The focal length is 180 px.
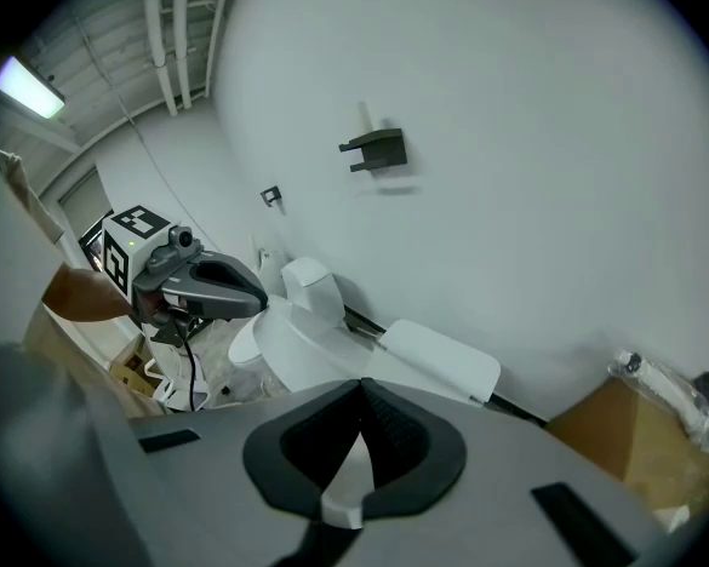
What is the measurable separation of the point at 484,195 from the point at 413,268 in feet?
1.192

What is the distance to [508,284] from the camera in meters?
0.407

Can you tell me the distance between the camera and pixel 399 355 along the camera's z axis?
0.563 metres

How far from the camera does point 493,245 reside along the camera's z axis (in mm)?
392

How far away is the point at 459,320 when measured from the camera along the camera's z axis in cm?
62.3

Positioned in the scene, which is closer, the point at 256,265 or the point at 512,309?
the point at 512,309

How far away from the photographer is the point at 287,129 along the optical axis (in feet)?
2.429

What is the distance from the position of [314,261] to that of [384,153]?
0.667 meters

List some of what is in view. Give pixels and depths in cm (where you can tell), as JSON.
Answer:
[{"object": "black bracket", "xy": [377, 150], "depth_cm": 48.9}, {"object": "lid", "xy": [291, 342]}]

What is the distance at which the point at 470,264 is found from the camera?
0.475m

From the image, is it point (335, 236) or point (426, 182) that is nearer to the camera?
point (426, 182)

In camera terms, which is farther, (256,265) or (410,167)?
(256,265)

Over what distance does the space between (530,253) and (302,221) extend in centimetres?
123.2

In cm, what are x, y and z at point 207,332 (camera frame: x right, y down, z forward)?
(-190.7, 61.5, 198.7)

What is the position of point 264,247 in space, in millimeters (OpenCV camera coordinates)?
(-898, -362, 1736)

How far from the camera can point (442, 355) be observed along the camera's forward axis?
0.513m

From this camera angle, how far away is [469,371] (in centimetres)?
44.3

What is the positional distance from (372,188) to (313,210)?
20.61 inches
